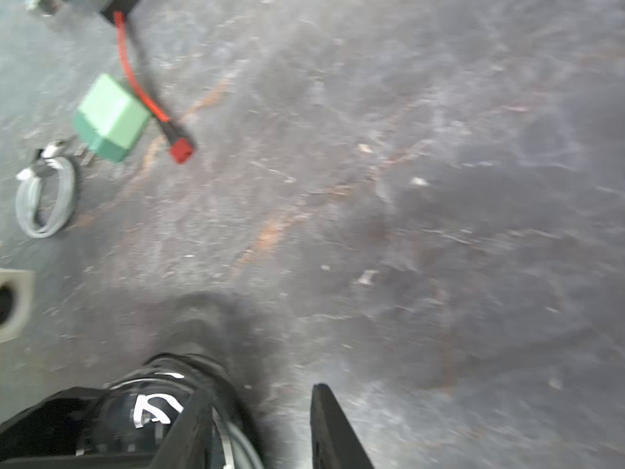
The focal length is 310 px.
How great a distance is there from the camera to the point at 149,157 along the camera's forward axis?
8.24 inches

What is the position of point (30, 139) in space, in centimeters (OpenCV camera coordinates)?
(-27.7, -8.7, 26.2)

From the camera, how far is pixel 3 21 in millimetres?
320

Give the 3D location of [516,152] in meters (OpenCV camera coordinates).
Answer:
(0.081, -0.031, 0.146)

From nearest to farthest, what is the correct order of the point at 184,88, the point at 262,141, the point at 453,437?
the point at 453,437
the point at 262,141
the point at 184,88

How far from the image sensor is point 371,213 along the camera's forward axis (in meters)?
0.159

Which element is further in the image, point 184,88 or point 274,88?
point 184,88

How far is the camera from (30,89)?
275mm

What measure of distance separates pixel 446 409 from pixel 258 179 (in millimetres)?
135

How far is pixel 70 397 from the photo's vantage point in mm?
152

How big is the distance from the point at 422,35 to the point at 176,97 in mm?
156

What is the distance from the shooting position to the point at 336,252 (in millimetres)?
160

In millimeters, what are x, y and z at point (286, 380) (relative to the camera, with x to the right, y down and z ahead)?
(-14, 68, 157)

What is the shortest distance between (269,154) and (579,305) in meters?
0.146

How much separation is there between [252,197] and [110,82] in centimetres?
13.4

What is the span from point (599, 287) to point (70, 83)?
1.242 ft

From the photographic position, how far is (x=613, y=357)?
0.128 m

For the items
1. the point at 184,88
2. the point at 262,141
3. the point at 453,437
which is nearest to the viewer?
the point at 453,437

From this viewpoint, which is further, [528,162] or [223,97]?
[223,97]

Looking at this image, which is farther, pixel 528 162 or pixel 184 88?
pixel 184 88

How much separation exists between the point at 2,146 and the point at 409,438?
0.428m

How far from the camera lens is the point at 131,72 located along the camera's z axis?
22.9cm

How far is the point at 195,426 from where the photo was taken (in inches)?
3.17
